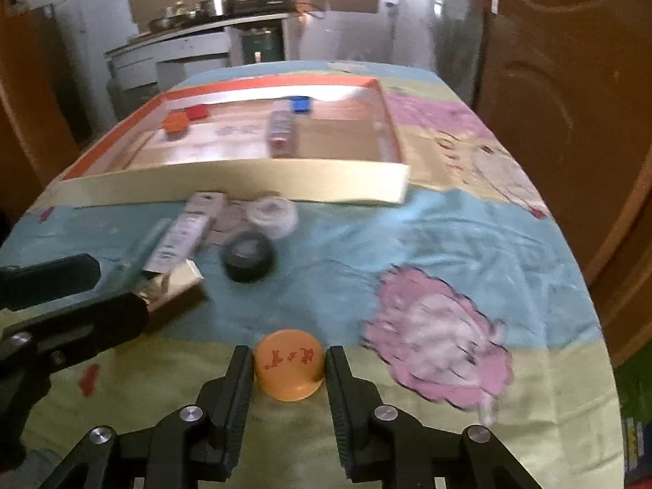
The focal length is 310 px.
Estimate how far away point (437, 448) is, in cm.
6.6
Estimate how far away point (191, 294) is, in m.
0.151
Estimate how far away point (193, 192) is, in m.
0.215
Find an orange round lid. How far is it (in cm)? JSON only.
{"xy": [288, 369], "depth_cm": 11.6}
